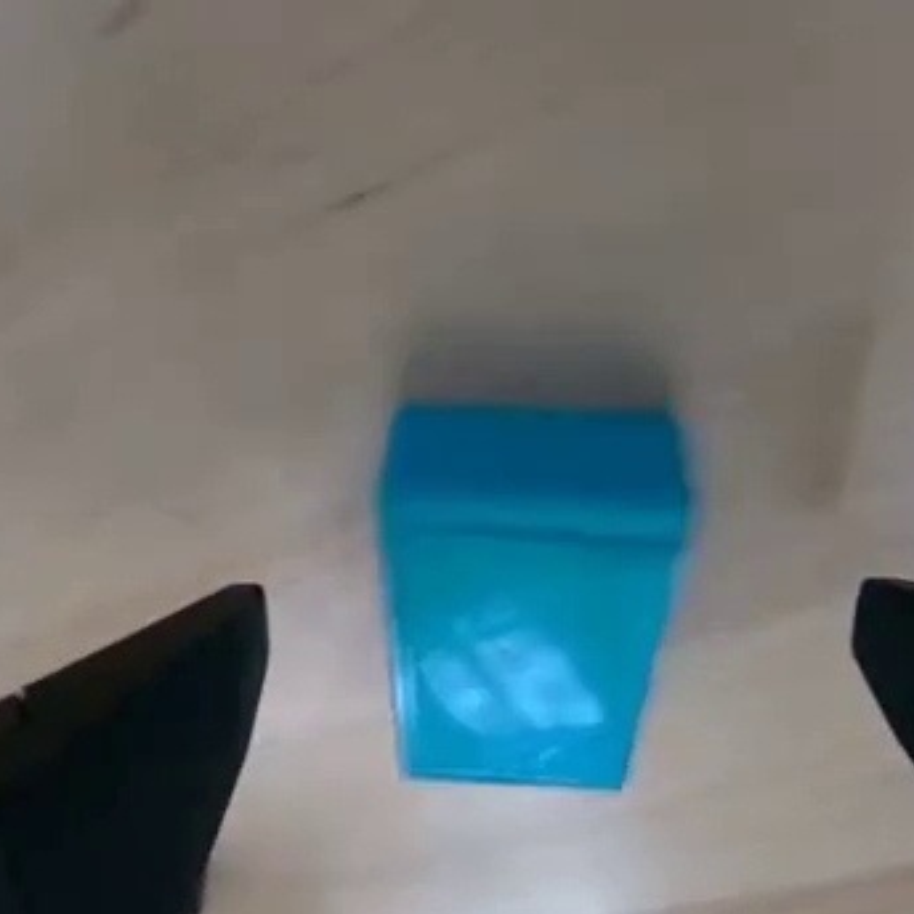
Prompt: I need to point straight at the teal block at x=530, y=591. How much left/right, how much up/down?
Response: left 0.6 centimetres, up 1.1 centimetres

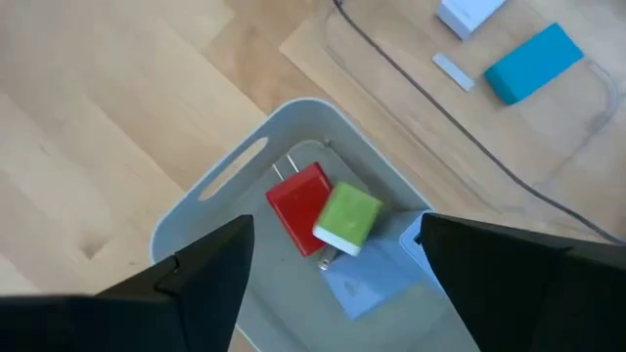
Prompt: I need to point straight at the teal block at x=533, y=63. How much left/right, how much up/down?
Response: right 16.0 centimetres, up 5.2 centimetres

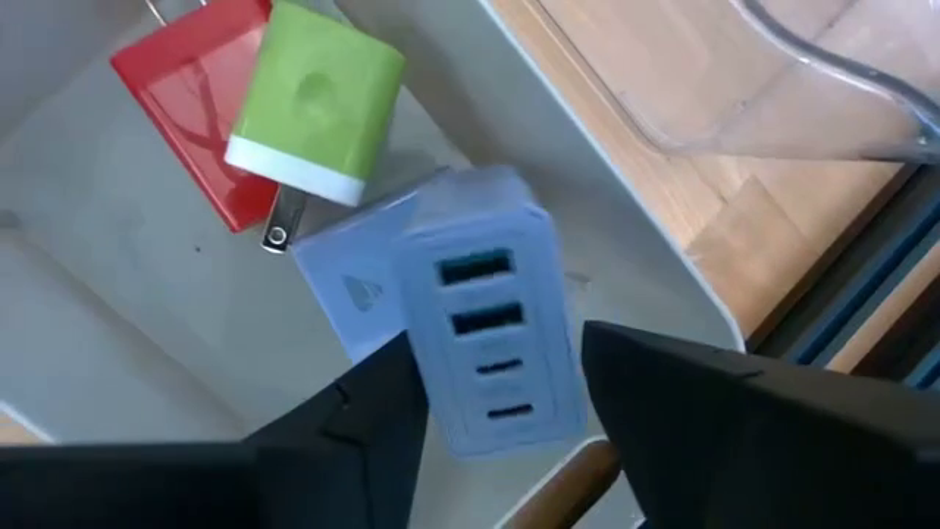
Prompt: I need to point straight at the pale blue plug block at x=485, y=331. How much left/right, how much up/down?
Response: left 0.8 centimetres, up 1.6 centimetres

